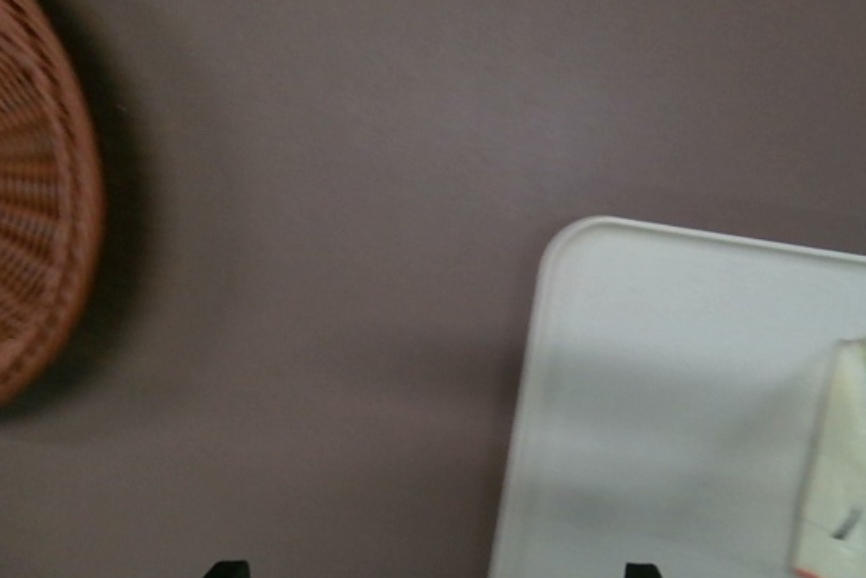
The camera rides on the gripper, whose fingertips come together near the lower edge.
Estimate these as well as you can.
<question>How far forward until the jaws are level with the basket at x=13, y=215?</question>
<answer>The basket at x=13, y=215 is 23.0 cm ahead.</answer>
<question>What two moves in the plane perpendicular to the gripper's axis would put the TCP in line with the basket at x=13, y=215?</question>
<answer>Move the gripper 26.8 cm to the left and 10.6 cm up.</answer>
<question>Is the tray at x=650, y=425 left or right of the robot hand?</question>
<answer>That's right.</answer>
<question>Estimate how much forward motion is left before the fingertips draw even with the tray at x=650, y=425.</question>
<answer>The tray at x=650, y=425 is 20.3 cm ahead.</answer>
